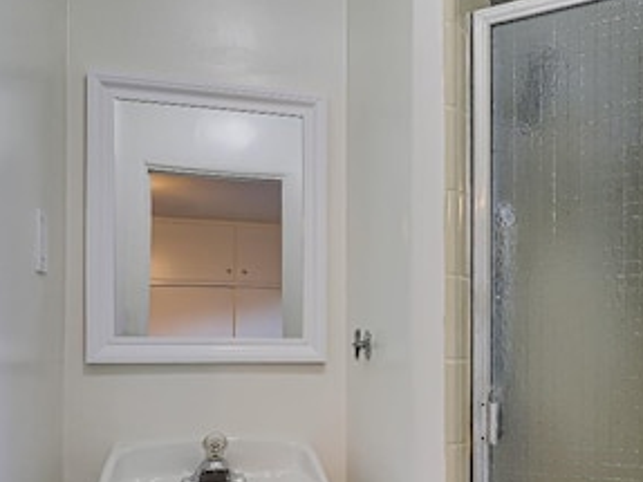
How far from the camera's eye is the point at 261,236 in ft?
5.00

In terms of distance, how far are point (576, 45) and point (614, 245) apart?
409mm

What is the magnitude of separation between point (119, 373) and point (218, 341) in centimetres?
27

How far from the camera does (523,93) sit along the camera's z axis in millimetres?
1165

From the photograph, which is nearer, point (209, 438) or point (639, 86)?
point (639, 86)

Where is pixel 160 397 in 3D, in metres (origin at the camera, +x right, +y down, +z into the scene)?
(-0.43, 0.43, 1.39)

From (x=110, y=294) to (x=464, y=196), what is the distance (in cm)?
92

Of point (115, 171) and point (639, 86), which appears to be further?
point (115, 171)

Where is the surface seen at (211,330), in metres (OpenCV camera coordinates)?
(-0.30, 0.26, 1.44)

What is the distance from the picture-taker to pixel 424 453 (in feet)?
3.31

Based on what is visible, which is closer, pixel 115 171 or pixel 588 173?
pixel 588 173

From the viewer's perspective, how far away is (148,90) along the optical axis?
4.96 ft

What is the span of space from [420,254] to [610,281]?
1.21ft

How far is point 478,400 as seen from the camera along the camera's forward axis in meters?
1.07

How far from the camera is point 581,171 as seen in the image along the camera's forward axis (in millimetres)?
1087

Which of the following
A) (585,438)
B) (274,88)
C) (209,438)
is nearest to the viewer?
(585,438)

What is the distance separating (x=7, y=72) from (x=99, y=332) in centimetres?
65

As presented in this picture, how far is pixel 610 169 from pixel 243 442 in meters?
1.08

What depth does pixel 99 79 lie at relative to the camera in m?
1.48

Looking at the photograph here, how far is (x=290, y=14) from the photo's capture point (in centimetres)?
164

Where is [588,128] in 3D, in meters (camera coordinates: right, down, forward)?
(0.53, -0.21, 1.10)

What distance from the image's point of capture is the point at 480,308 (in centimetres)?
110

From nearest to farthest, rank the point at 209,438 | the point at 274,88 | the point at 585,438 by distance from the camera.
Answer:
the point at 585,438
the point at 209,438
the point at 274,88
